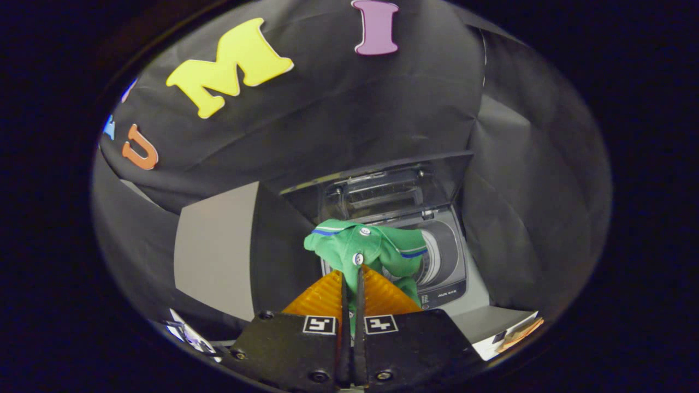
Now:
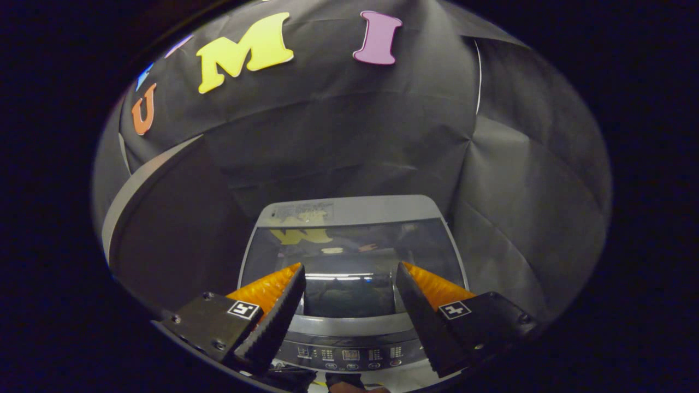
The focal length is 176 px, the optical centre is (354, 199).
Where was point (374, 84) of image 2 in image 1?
[381, 72]
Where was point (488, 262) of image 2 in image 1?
[491, 215]
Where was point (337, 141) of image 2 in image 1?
[355, 125]
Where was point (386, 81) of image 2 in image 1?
[392, 68]
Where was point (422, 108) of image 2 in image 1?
[429, 90]
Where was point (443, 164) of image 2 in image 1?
[450, 135]
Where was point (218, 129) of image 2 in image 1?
[237, 141]
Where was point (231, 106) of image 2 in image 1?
[243, 119]
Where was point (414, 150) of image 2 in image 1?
[424, 124]
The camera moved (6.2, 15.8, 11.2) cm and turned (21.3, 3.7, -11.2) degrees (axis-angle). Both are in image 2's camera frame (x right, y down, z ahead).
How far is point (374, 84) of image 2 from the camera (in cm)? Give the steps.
Match in image 1: (381, 72)
Lens distortion: too large to triangulate
Depth by eye ≈ 43.7 cm
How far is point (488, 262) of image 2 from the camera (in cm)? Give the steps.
Match in image 1: (491, 215)
Lens distortion: too large to triangulate
Depth by eye ≈ 42.0 cm
